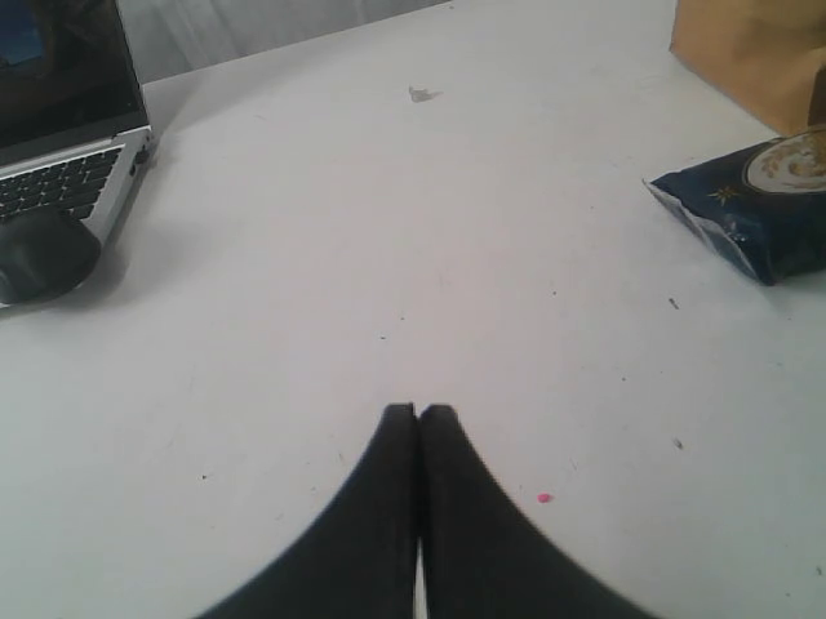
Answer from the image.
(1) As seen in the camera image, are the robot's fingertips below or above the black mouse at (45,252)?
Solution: below
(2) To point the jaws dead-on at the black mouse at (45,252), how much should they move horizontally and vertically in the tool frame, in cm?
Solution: left by 23.7, down by 5.6
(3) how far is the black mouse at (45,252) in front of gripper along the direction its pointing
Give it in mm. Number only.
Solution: 293
